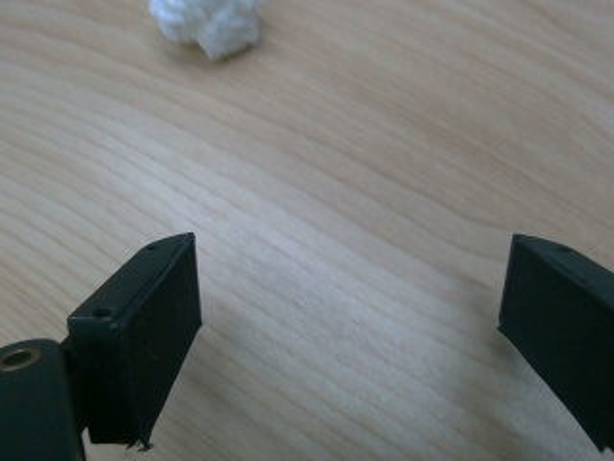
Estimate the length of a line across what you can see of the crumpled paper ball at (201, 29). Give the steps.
Actual size ≈ 3.3 cm
Opposite edges: (160, 29), (259, 29)
Apparent size = 259 - 160 = 99 px
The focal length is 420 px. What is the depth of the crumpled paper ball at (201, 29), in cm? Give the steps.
Depth = focal length * actual size / apparent size = 420 * 3.3 / 99 = 14.0 cm
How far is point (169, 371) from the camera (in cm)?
7.8
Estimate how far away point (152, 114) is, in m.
0.142
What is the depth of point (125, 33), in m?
0.158
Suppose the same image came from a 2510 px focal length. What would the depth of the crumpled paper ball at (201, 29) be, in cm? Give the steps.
Depth = focal length * actual size / apparent size = 2510 * 3.3 / 99 = 83.7 cm
